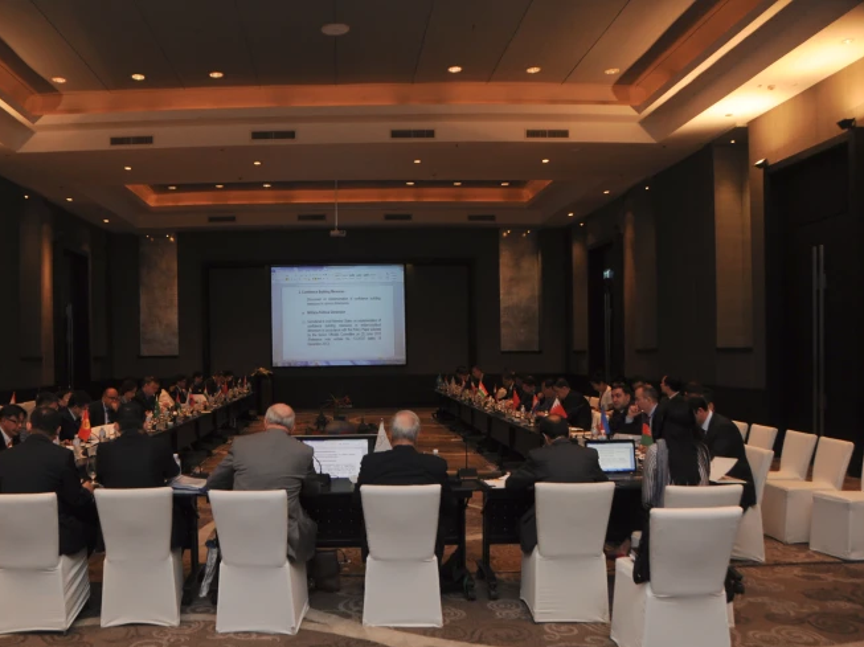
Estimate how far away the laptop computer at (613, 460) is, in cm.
503.9
